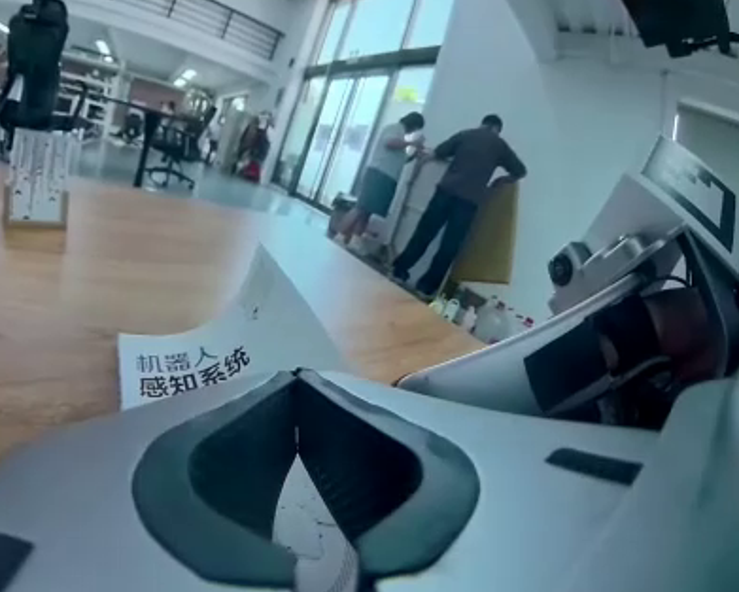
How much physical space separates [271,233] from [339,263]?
0.644 feet

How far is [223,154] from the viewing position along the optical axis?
4.26m

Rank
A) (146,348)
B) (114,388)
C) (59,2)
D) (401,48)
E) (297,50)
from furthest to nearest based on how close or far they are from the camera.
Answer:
1. (297,50)
2. (401,48)
3. (59,2)
4. (146,348)
5. (114,388)

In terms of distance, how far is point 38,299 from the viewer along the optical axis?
0.544ft

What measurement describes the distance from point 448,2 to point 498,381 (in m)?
4.56

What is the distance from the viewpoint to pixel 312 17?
142.48 inches

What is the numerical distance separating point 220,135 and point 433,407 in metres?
5.65

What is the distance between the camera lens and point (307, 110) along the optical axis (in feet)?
13.82

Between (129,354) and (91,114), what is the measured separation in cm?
573.1

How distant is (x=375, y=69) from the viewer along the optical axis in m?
3.41

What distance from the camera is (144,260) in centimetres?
32.4

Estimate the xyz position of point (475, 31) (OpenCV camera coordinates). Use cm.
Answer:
(132.7, -265.2, 228.1)

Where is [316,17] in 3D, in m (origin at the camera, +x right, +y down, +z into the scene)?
(-0.648, -4.985, 3.646)

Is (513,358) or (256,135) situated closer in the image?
(513,358)

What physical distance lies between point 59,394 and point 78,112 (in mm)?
2030

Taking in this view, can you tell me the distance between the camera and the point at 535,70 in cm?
208.0

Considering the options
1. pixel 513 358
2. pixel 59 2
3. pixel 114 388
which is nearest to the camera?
pixel 513 358

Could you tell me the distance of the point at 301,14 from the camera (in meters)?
3.76

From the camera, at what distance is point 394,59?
124.68 inches

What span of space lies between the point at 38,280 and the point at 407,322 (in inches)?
22.02

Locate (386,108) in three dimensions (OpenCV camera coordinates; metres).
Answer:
(0.351, -2.501, 3.441)

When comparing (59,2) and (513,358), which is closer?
(513,358)

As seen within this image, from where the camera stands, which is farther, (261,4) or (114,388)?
(261,4)
